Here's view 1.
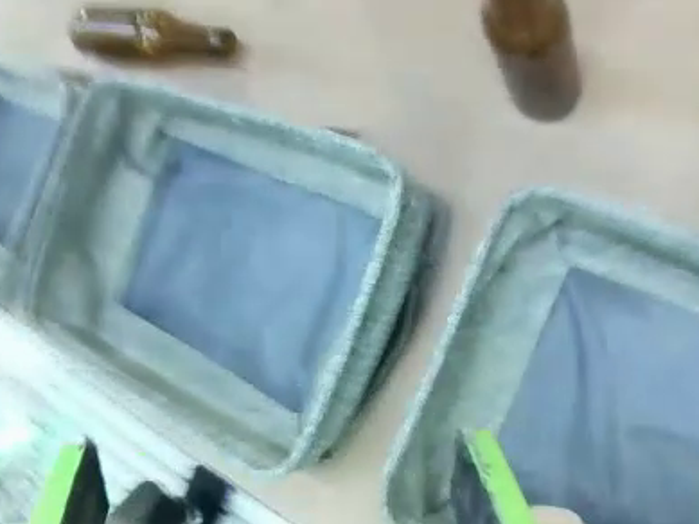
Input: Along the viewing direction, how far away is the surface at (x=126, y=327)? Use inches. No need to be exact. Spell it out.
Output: twenty-one inches
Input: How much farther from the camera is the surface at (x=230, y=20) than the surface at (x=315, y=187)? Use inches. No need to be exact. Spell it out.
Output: three inches
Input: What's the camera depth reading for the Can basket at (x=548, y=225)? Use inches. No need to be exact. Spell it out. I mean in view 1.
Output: sixteen inches
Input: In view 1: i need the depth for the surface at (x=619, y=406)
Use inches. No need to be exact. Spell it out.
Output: fifteen inches
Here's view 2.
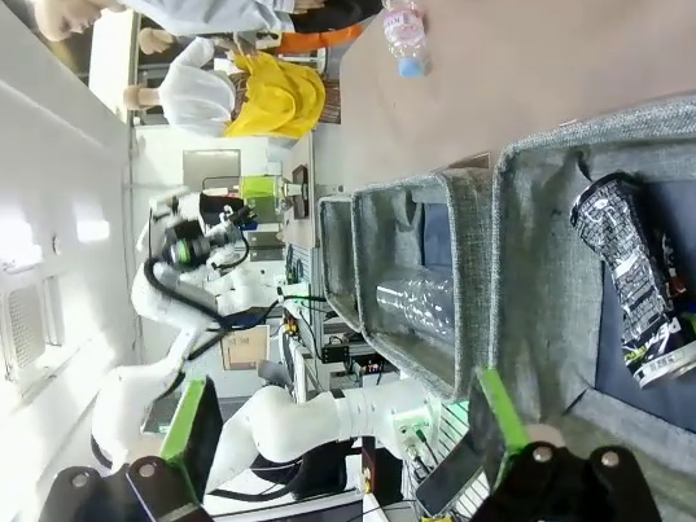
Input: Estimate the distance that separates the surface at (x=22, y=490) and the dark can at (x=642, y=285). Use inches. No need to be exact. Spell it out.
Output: one hundred fifteen inches
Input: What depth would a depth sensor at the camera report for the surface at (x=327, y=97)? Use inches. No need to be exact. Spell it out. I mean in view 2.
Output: ninety-seven inches
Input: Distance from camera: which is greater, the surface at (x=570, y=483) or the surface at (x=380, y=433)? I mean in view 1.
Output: the surface at (x=380, y=433)
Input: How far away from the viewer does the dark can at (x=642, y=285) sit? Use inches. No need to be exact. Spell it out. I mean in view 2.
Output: nine inches
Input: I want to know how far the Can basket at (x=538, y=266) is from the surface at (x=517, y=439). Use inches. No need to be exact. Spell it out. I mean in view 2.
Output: eleven inches
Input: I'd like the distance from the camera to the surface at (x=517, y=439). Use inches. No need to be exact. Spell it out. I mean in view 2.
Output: four inches
